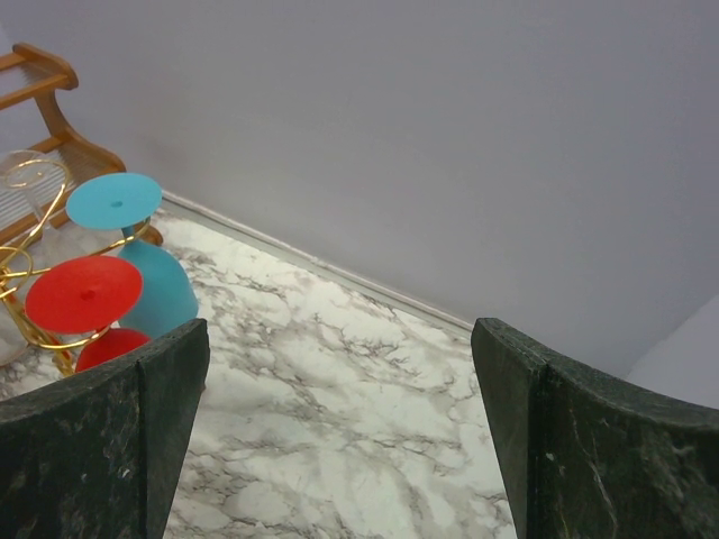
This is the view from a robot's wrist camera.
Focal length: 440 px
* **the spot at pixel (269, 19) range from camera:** 56.9 cm
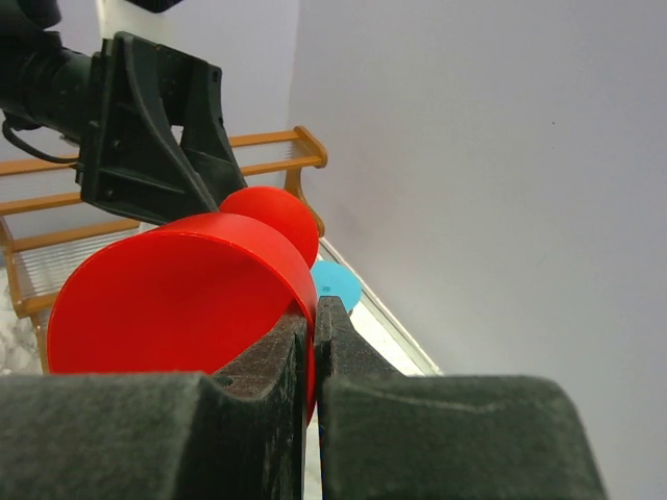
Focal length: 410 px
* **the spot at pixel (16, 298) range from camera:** 53.9 cm
